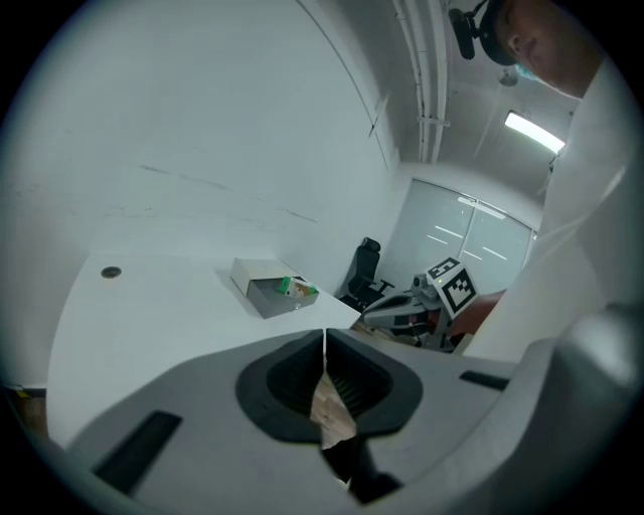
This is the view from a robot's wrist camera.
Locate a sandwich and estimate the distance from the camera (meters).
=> not visible
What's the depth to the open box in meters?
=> 0.390 m
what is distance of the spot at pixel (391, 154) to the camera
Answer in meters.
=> 1.758 m
